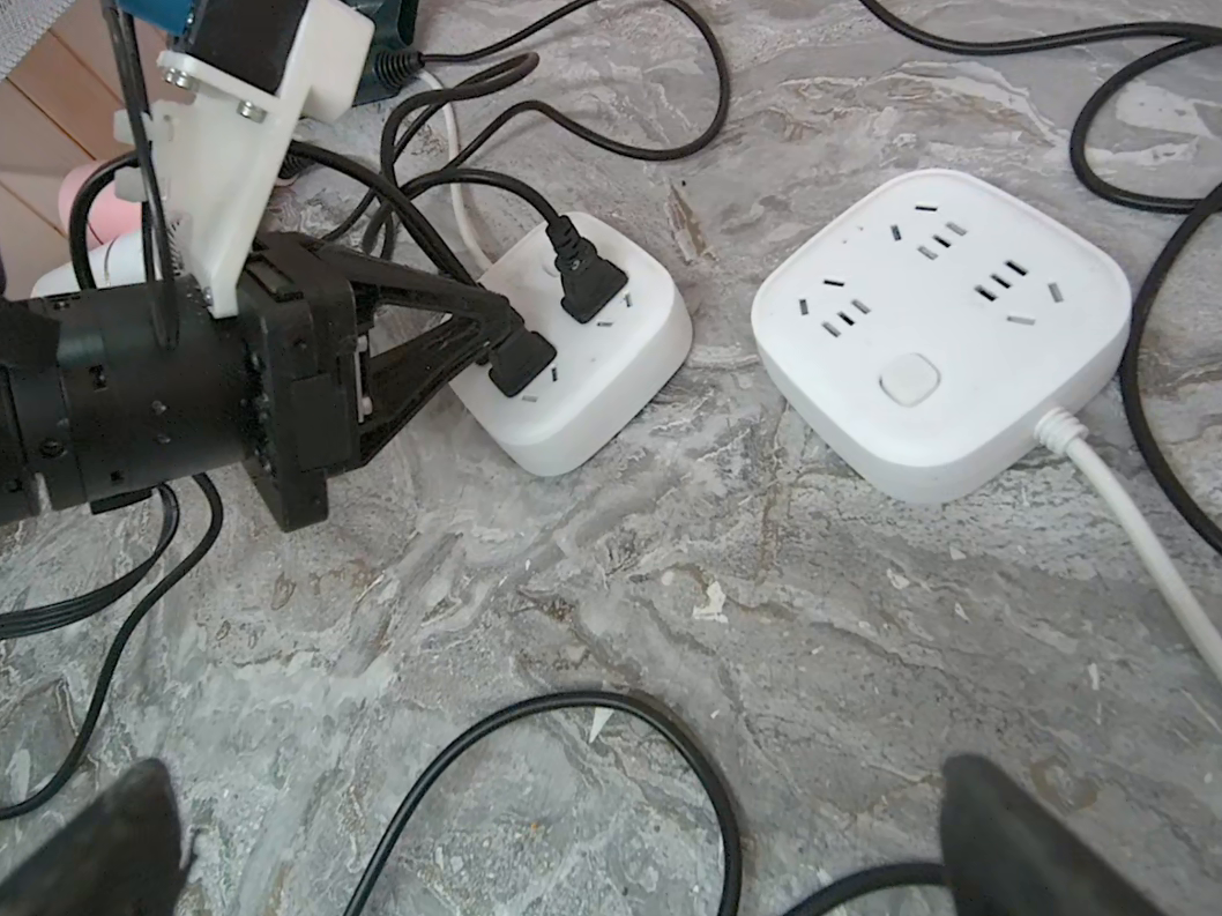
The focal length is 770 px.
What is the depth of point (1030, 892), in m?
0.078
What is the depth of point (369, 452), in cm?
25.8
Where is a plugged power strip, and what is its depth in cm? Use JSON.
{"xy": [621, 355], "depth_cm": 31.0}
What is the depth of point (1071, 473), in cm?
24.6
